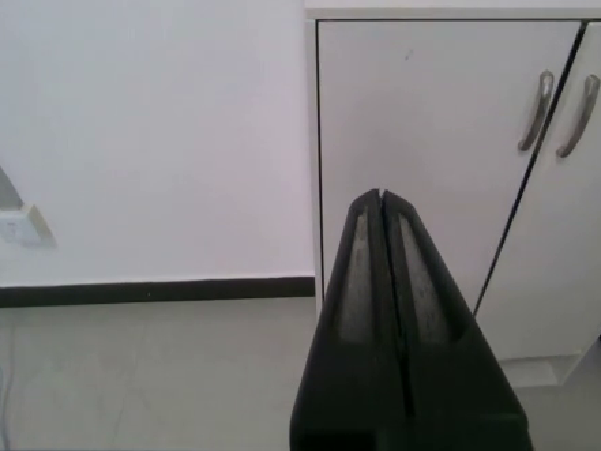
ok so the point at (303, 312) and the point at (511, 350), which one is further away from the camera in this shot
point at (303, 312)
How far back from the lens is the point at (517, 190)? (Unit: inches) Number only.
20.2
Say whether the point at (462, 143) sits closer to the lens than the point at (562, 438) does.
yes
